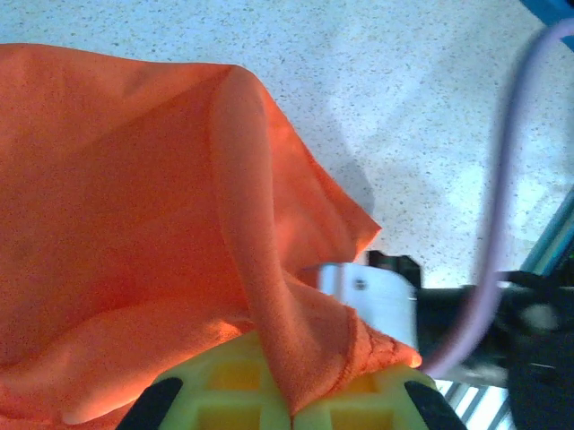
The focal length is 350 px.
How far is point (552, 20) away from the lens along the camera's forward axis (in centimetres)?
47.0

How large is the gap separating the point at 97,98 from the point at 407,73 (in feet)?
1.097

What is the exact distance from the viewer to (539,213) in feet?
1.345

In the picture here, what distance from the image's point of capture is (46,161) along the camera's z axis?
0.982 ft

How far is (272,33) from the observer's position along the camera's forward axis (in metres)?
0.387

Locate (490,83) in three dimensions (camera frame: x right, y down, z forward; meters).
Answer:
(0.253, -0.163, 0.431)

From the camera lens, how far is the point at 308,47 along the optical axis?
15.45 inches

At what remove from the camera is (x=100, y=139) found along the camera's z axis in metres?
0.309

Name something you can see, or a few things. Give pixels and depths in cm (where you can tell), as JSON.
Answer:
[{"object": "t-shirt", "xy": [134, 179], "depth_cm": 30.6}, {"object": "cable", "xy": [504, 179]}]

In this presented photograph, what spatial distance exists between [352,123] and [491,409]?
1.097 feet

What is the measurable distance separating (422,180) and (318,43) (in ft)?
0.640

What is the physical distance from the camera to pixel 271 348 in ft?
0.247

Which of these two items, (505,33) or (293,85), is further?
(505,33)

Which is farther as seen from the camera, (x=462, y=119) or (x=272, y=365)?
(x=462, y=119)

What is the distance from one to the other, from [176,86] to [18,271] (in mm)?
207

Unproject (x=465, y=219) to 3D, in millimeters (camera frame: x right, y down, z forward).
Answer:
(200, 6, 390)

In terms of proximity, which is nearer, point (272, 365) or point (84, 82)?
point (272, 365)

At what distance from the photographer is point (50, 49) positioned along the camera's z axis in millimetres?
305
